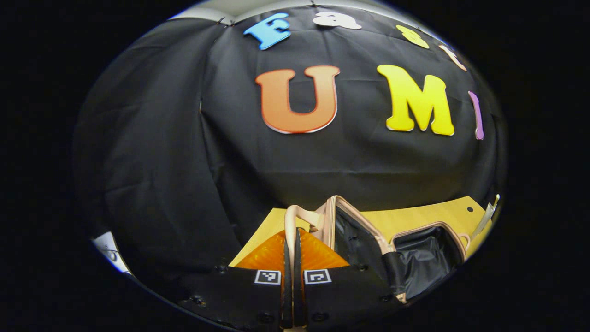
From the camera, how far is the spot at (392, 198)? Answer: Depth: 467 mm.
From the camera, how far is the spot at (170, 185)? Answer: Depth: 400 mm.
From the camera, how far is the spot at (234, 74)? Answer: Depth: 442 mm.
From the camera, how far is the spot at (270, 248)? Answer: Depth: 100 mm.
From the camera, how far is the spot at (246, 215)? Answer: Depth: 602 mm.
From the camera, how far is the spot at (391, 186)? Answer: Depth: 453 mm.
